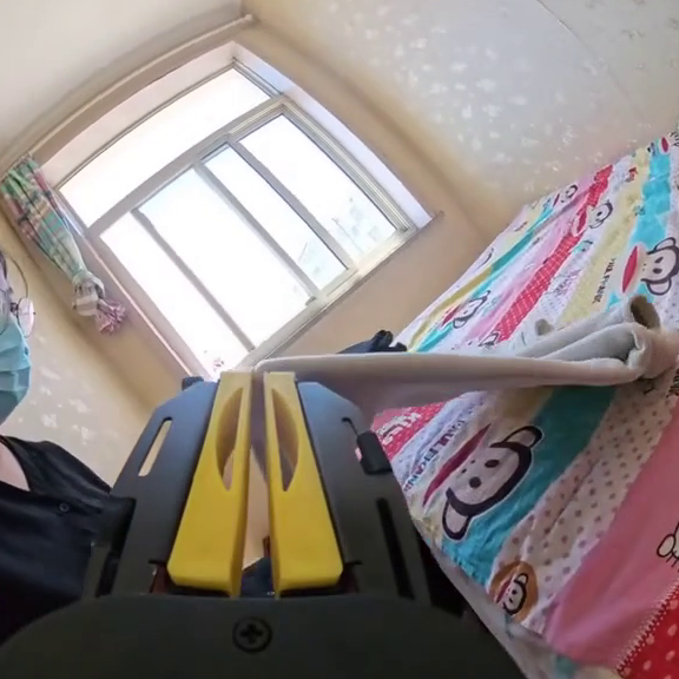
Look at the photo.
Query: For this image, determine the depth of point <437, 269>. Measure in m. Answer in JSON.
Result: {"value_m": 2.93}
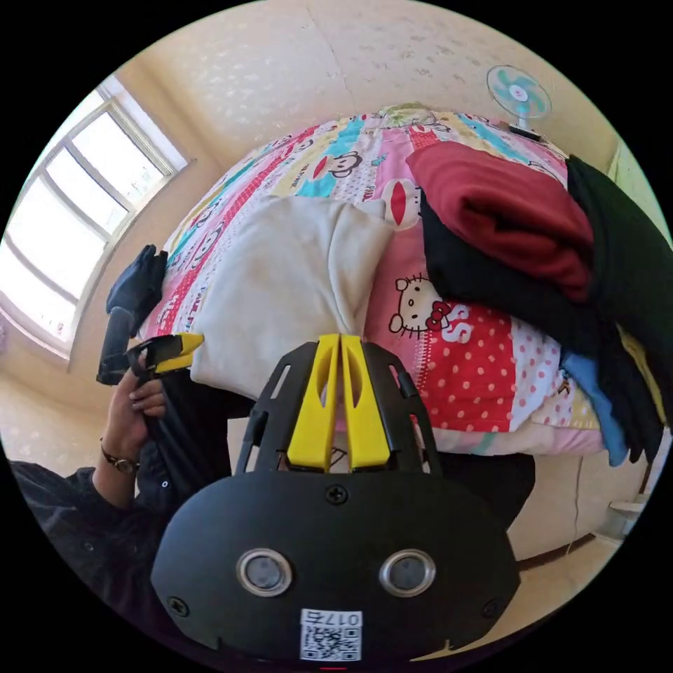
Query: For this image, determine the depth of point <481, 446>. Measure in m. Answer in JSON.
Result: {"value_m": 0.24}
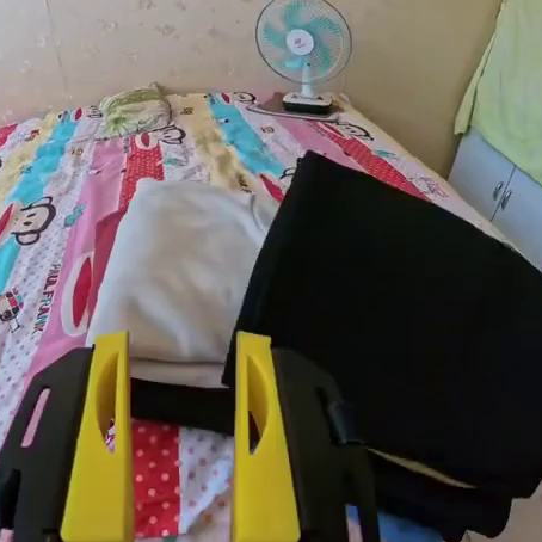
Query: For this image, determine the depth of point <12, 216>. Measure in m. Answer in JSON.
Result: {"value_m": 0.93}
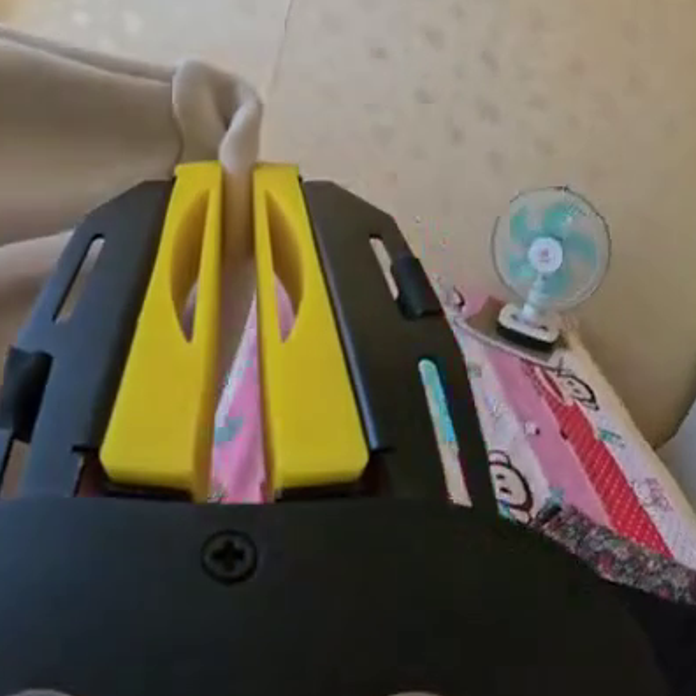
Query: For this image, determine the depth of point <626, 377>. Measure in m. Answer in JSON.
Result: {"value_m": 2.90}
